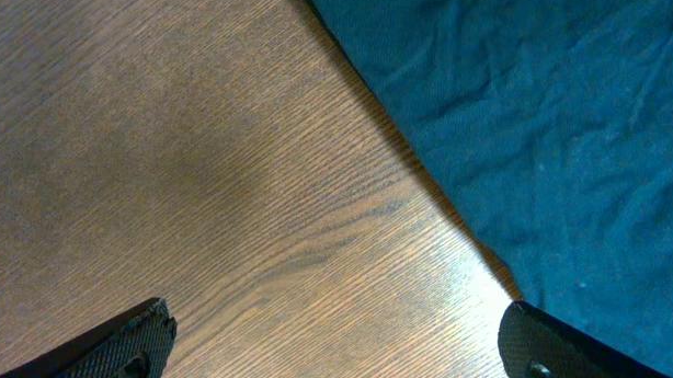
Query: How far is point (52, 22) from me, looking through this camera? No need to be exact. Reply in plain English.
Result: 8 inches or so.
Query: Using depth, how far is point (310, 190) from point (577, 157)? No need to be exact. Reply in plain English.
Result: 6 inches
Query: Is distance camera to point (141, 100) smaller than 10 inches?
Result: Yes
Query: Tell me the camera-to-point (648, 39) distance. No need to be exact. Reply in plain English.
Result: That's 7 inches.
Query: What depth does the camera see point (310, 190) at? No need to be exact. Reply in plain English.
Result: Around 8 inches.
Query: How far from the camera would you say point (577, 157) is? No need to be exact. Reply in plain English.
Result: It's 7 inches away.
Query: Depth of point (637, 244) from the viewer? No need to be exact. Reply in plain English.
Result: It's 8 inches away.
